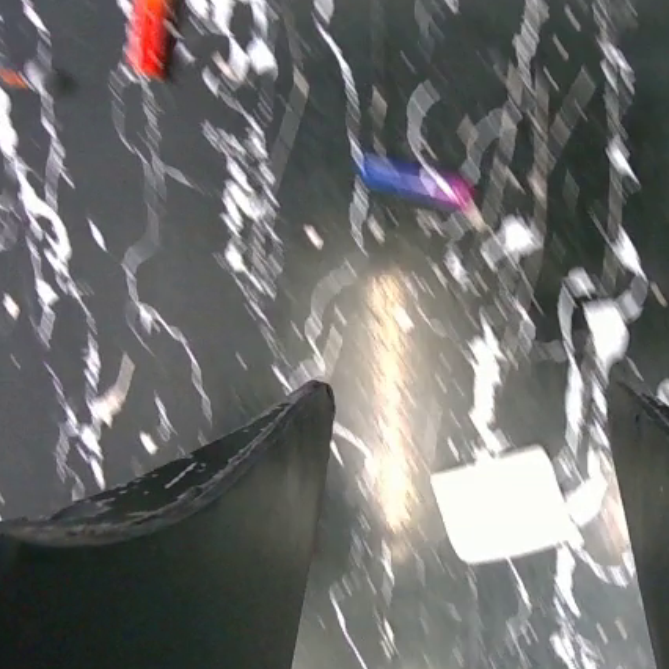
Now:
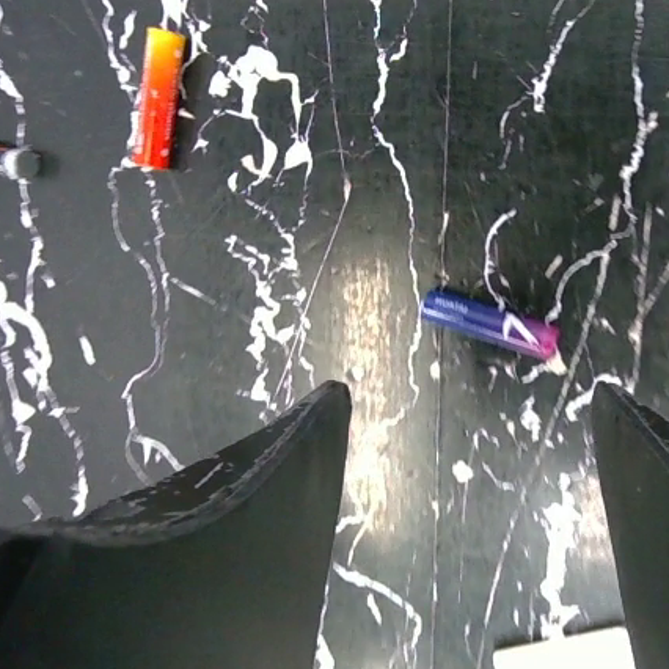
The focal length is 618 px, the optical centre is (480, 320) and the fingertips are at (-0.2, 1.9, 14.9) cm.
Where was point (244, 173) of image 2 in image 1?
[224, 81]
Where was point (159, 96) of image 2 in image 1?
[154, 18]
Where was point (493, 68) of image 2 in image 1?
out of view
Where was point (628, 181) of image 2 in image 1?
[528, 62]
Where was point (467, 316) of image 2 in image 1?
[399, 178]
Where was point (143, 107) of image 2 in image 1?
[142, 30]
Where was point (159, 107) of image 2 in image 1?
[154, 29]
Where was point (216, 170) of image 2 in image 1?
[203, 80]
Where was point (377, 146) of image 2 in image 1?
[326, 47]
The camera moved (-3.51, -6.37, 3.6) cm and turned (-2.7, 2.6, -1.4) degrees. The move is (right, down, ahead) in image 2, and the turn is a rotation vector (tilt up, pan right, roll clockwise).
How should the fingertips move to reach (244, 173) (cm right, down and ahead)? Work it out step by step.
Same point in image 1: (224, 81)
Lens distortion: small
With the camera's turn undone = (224, 81) rotated by (2.7, -2.6, 1.4) degrees = (191, 35)
Disparity in y = 35 - 173 = -138 px
Pixels from centre = 35 - 320 = -285 px
Depth = (focal length * move down - pixels from centre * move ahead) / disparity = (618 * (-6.37) - (-285) * 3.6) / (-138) = (-3936.66 - (-1026)) / (-138) = -2910.66 / (-138) = 21.1 cm
Right of the camera = (x - centre x) * depth / focal length = (244 - 480) * 21.1 / 618 = -8.1 cm
Down from the camera = (y - centre y) * depth / focal length = (173 - 320) * 21.1 / 618 = -5.0 cm
Offset = (right, down, depth) - fingertips = (-8.1, -5.0, 21.1) - (-0.2, 1.9, 14.9) = (-7.9, -6.9, 6.2) cm
Between the fingers? no
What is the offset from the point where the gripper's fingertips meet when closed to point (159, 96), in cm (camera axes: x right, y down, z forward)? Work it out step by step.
Same point in image 1: (154, 18)
Lens distortion: small
With the camera's turn undone = (154, 18) rotated by (2.7, -2.6, 1.4) degrees = (117, -36)
Disparity in y = -36 - 96 = -132 px
Pixels from centre = -36 - 320 = -356 px
Depth = (focal length * move down - pixels from centre * move ahead) / disparity = (618 * (-6.37) - (-356) * 3.6) / (-132) = (-3936.66 - (-1281.6)) / (-132) = -2655.06 / (-132) = 20.1 cm
Right of the camera = (x - centre x) * depth / focal length = (159 - 480) * 20.1 / 618 = -10.4 cm
Down from the camera = (y - centre y) * depth / focal length = (96 - 320) * 20.1 / 618 = -7.3 cm
Offset = (right, down, depth) - fingertips = (-10.4, -7.3, 20.1) - (-0.2, 1.9, 14.9) = (-10.2, -9.2, 5.2) cm
Between the fingers? no
